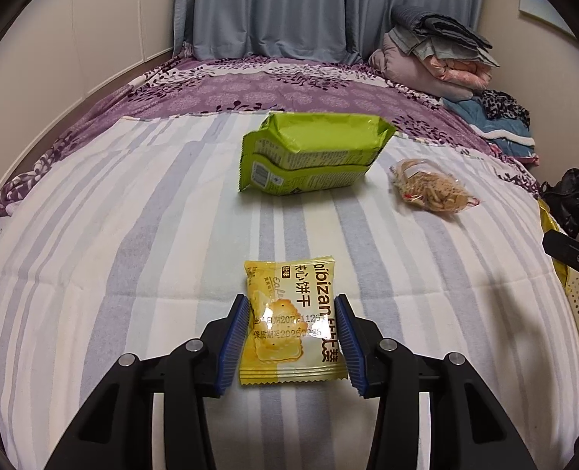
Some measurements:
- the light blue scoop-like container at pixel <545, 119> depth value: No light blue scoop-like container in view
